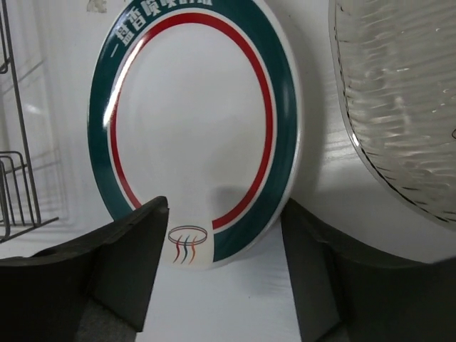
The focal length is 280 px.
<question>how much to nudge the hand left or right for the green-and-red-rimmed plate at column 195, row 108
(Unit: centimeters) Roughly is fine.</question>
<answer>2 centimeters left</answer>
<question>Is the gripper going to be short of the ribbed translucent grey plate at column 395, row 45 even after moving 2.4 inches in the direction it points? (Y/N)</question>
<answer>N</answer>
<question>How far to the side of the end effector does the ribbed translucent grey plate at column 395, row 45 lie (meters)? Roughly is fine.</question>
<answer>0.07 meters right</answer>
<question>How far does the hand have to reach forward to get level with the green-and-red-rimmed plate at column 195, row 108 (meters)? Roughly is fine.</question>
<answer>0.06 meters</answer>
